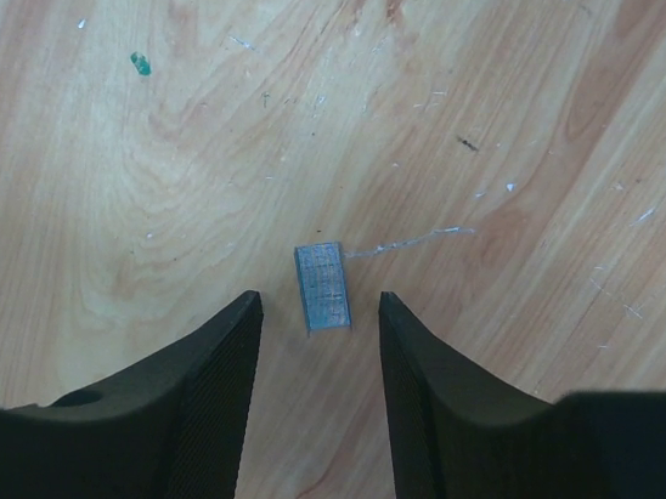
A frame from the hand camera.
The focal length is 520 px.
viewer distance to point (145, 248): 14.8 centimetres
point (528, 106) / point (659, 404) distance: 11.9 centimetres
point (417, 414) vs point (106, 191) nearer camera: Point (417, 414)
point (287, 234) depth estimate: 14.7 centimetres
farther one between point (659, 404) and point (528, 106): Point (528, 106)
